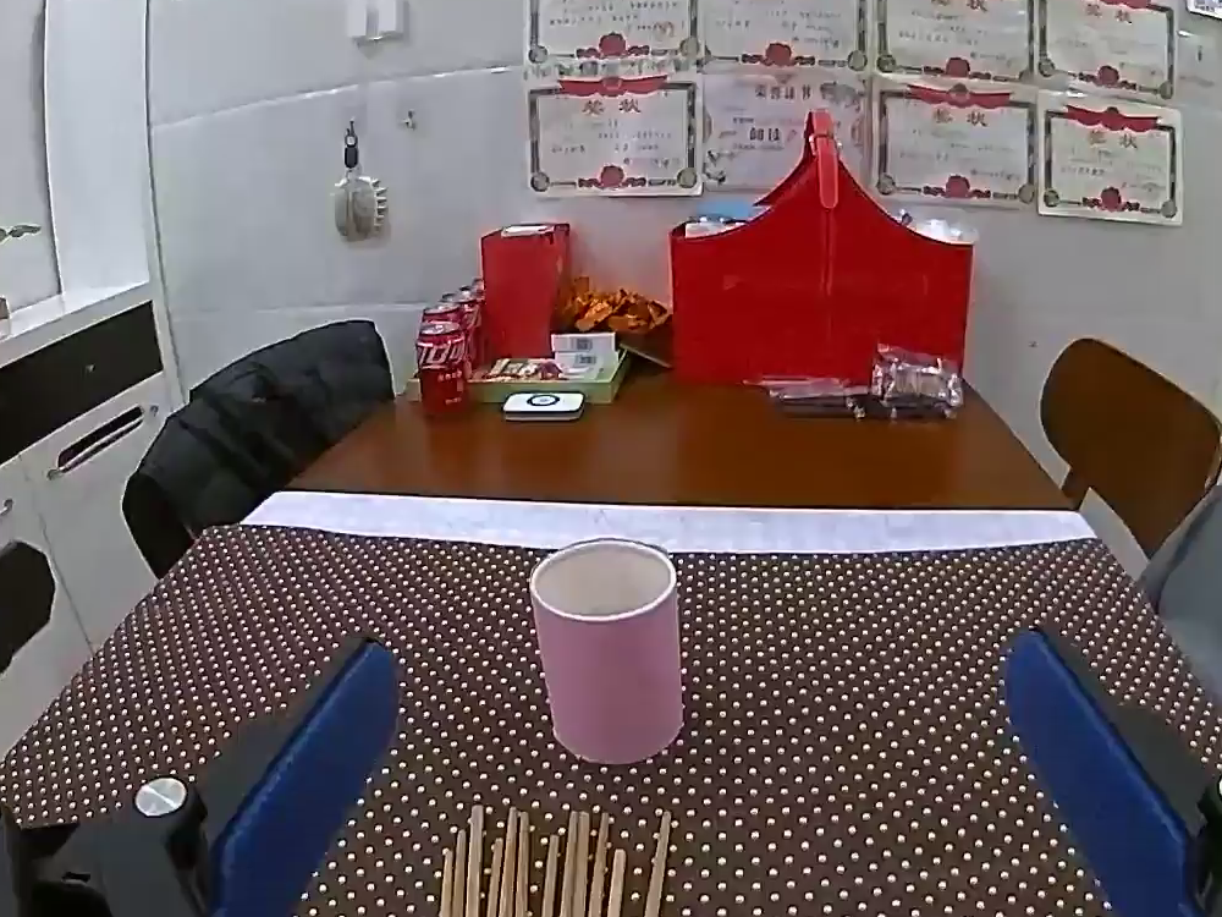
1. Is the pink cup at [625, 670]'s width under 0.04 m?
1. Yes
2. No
2.
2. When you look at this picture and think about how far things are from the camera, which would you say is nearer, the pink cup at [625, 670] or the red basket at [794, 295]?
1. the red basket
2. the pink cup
2.
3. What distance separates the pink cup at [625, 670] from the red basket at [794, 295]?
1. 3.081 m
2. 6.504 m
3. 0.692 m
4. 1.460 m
3.
